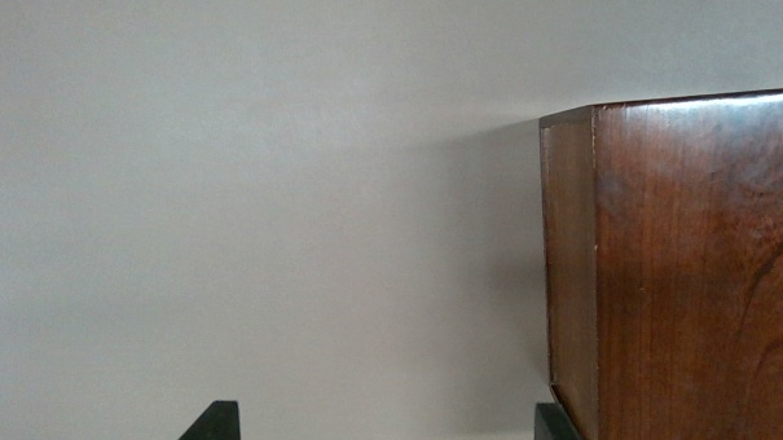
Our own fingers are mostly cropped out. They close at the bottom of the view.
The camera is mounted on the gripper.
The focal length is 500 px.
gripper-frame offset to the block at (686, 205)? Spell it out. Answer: Right: twenty-two centimetres, up: seven centimetres, forward: twenty-four centimetres.
